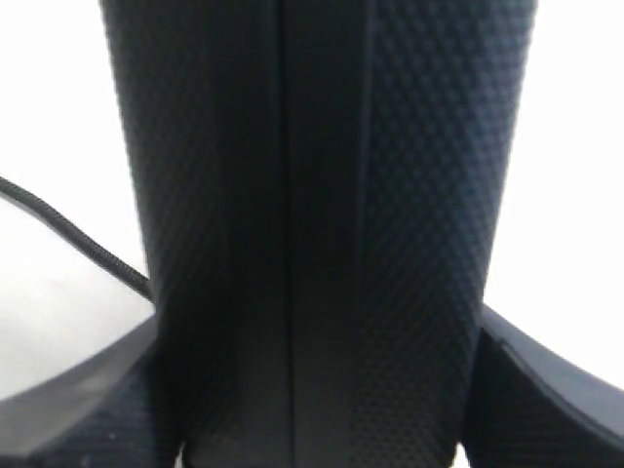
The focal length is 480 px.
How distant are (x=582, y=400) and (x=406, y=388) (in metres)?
0.03

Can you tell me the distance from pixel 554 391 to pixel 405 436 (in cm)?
2.8

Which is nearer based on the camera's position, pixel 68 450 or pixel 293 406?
pixel 68 450

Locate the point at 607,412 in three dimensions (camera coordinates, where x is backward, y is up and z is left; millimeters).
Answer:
(-66, -27, -41)

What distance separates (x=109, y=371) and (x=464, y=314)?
58 mm

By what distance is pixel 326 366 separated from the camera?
81mm

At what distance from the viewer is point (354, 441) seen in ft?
0.29

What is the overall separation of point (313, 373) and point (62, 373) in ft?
0.13

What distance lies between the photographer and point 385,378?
0.08 metres

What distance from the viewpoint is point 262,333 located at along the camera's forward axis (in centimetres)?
7.9

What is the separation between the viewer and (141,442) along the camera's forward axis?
0.08 metres

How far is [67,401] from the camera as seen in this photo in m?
0.07

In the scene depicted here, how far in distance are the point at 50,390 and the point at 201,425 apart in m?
0.03

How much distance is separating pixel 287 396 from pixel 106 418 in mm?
31

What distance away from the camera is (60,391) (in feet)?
0.23

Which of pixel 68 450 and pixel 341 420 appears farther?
pixel 341 420

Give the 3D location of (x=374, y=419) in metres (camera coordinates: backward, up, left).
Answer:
(-0.086, -0.036, -0.011)

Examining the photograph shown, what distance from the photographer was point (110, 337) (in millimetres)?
218

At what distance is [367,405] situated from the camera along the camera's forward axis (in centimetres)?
8.5

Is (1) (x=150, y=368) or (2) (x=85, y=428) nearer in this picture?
(2) (x=85, y=428)

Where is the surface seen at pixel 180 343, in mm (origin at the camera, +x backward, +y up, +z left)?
(-84, -22, 23)
